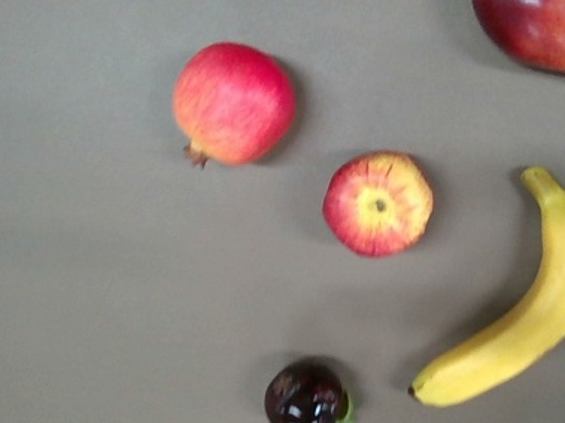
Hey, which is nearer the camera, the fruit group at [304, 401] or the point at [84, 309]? fruit group at [304, 401]
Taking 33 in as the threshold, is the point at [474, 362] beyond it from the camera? No.
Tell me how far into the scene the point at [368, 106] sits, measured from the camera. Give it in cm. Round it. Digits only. 42
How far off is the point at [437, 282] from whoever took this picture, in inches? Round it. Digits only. 17
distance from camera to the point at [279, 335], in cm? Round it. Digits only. 46
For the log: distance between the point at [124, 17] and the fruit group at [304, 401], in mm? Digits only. 312
